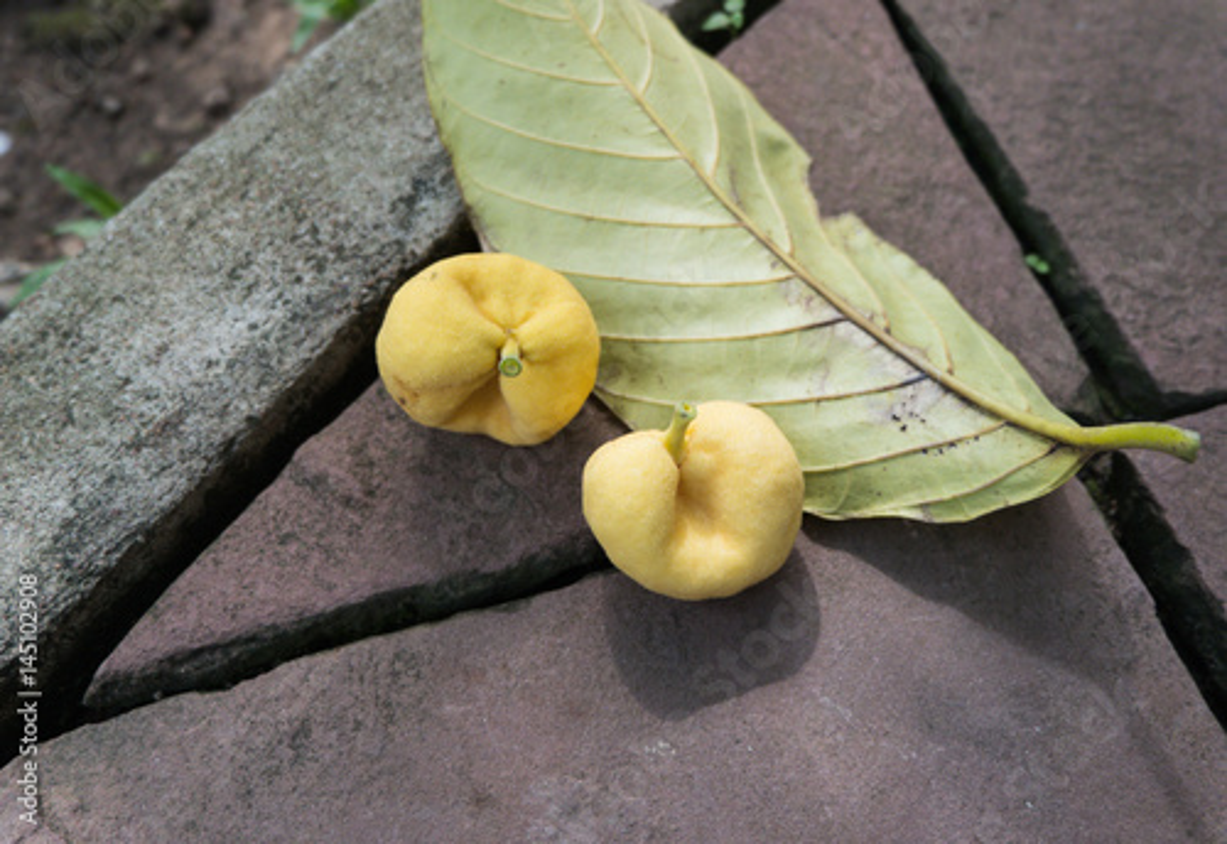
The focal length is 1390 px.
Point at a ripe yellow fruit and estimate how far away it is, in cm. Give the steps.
Location: (489, 347)
Edge pixels: (379, 334), (597, 361)
Size in the image = √((597 - 379)² + (361 - 334)²) = 220 px
True size ≈ 5.5 cm
Distance from the camera = focal length · true size / size in the image = 1390 · 5.5 / 220 = 34.8 cm
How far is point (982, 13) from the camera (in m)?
0.459
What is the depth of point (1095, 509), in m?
0.386
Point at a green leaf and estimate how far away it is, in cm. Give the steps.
Location: (87, 192)
Edge pixels: (47, 165), (119, 212)
Size in the image = √((119 - 47)² + (212 - 165)²) = 86 px
True size ≈ 3.4 cm
Distance from the camera = focal length · true size / size in the image = 1390 · 3.4 / 86 = 55.0 cm
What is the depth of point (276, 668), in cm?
37.0
